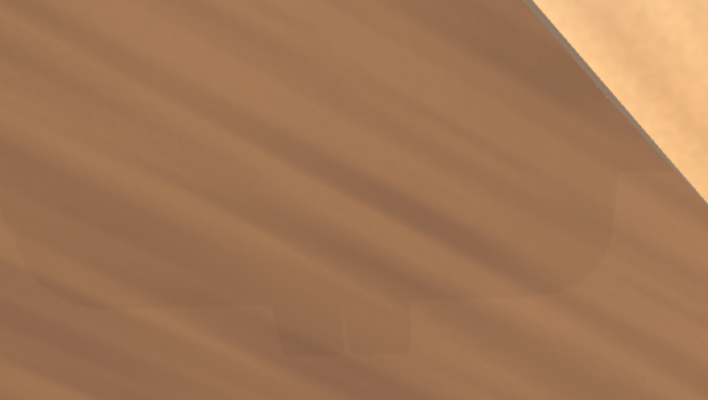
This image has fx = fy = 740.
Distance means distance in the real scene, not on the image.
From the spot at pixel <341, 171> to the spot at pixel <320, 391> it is 3.3 cm.
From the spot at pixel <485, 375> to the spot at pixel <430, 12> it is 5.1 cm.
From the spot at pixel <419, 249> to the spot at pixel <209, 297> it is 2.8 cm.
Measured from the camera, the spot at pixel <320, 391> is 10.5 cm away.
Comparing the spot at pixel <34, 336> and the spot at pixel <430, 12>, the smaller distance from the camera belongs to the spot at pixel <430, 12>.
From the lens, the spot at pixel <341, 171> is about 9.1 cm away.
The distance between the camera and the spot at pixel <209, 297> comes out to 9.9 cm.
